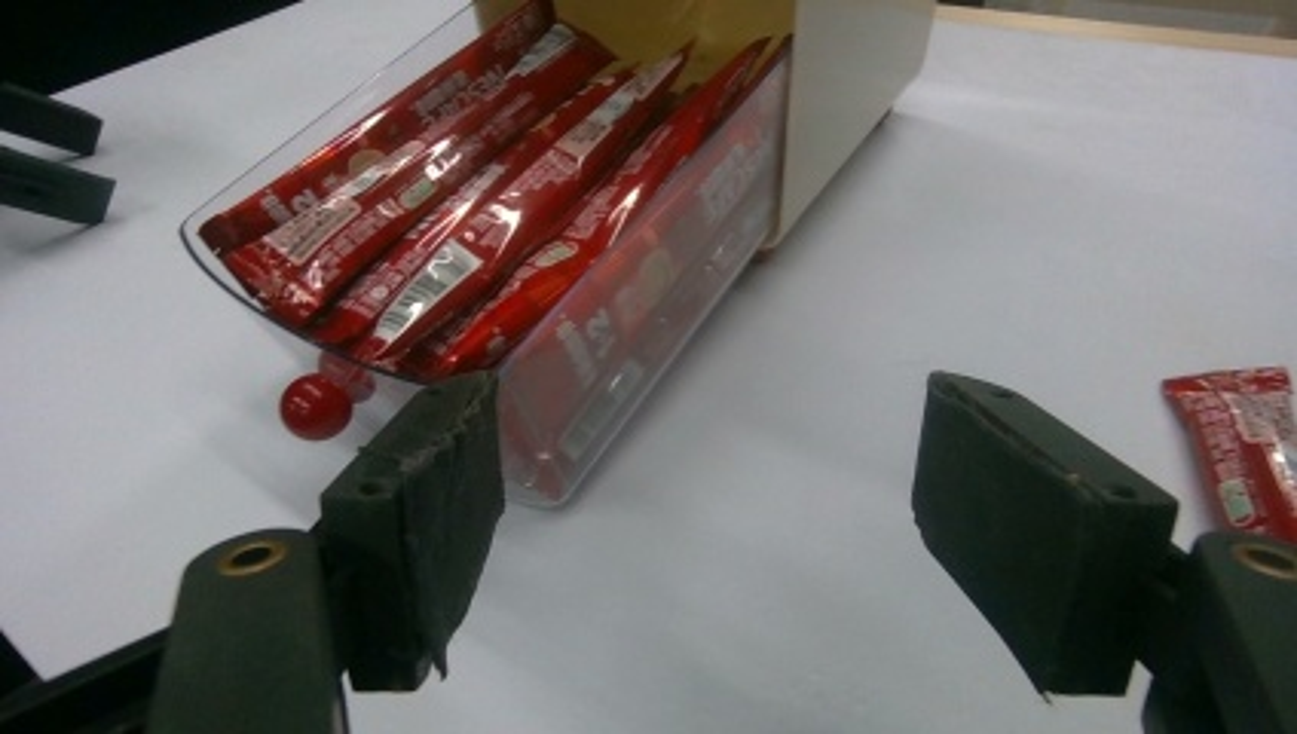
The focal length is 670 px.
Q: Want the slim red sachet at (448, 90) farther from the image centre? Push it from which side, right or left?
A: right
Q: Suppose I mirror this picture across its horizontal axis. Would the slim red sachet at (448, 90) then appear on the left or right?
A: left
